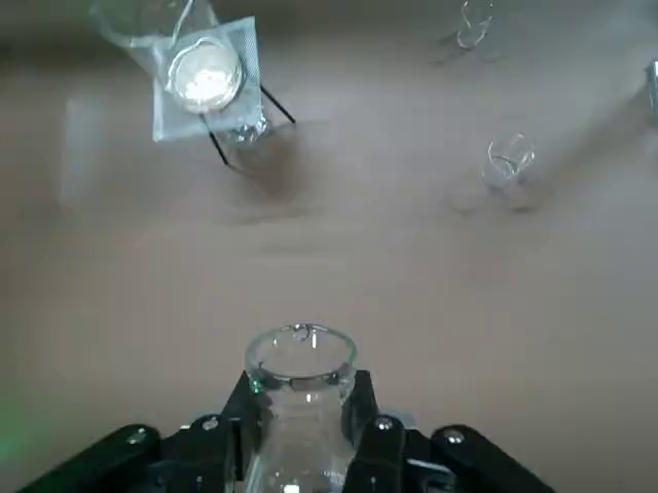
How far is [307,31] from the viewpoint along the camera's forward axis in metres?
0.572

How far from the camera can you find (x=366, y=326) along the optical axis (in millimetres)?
501

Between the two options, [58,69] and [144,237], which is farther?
[58,69]

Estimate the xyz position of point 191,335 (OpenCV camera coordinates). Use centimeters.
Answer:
(-18.6, 11.7, 53.3)

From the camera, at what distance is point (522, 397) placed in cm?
46.2

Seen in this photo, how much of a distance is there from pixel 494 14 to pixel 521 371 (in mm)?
466

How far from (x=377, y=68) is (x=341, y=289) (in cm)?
30.7

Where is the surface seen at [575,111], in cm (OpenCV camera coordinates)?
(31.0, -17.3, 49.9)

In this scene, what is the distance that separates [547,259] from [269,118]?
0.408 meters

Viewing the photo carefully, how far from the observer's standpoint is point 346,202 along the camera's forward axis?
1.729 ft

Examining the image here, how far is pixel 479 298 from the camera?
1.591 feet

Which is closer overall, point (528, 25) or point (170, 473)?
point (170, 473)

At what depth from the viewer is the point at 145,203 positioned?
0.572m

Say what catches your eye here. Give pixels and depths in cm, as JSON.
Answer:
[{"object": "conical flask", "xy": [301, 406], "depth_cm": 12.7}]

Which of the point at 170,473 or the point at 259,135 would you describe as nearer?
the point at 170,473

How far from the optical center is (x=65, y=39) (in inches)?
24.98

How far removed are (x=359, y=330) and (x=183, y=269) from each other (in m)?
0.254

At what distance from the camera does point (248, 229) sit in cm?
54.2
